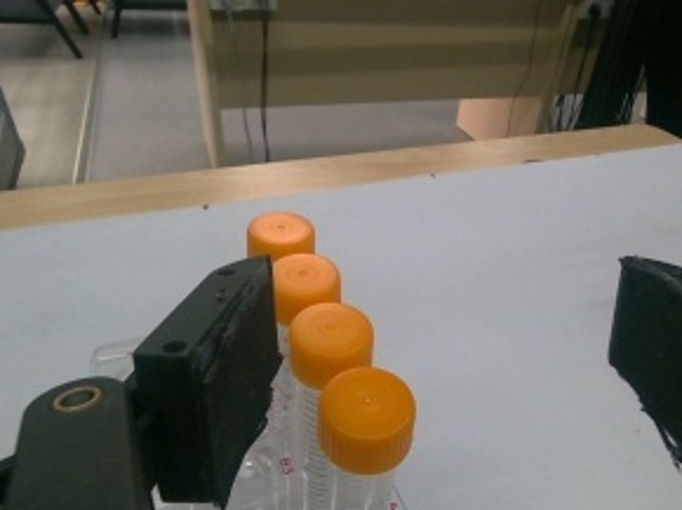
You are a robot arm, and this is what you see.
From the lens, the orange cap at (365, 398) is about 10.8 centimeters away.
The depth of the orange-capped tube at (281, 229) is 15.6 centimeters.
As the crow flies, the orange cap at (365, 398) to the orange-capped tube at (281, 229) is 6.9 centimeters.
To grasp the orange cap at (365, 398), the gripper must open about 2.0 centimeters.
